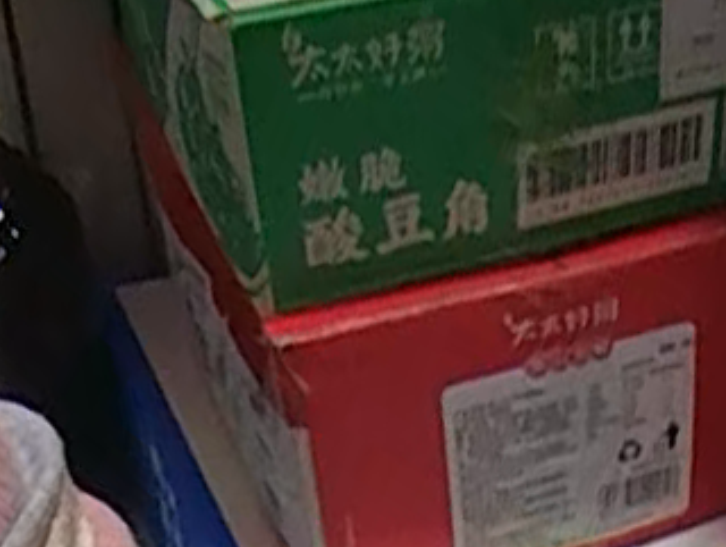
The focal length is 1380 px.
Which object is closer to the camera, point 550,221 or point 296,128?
point 296,128

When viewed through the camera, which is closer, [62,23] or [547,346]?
[547,346]

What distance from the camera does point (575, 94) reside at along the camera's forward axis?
1.751 feet

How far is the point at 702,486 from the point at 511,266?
0.165 meters

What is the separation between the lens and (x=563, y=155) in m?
0.548

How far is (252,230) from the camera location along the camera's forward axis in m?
0.537

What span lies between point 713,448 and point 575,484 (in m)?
0.071

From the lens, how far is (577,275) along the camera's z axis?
0.563 meters

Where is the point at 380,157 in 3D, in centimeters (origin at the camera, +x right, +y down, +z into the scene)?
(0.7, -4.4, 52.2)

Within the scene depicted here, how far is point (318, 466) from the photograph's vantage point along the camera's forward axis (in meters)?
0.565

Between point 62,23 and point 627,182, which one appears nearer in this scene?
point 627,182

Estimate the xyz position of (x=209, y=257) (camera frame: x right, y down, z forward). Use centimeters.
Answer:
(-6.9, -0.7, 63.4)

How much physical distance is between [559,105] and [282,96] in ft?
0.361

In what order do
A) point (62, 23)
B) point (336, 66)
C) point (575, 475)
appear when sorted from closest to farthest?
point (336, 66)
point (575, 475)
point (62, 23)

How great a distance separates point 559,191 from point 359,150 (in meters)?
0.090

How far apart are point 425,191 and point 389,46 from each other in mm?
64

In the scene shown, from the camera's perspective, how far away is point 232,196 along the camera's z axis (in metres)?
0.543

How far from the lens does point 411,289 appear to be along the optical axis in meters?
0.551

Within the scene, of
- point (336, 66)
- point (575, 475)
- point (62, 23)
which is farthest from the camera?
point (62, 23)

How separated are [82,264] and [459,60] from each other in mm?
353

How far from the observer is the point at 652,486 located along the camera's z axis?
0.628 m

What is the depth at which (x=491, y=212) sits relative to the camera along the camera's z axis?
551mm

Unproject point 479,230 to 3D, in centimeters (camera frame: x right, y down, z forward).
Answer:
(4.7, -1.7, 55.3)
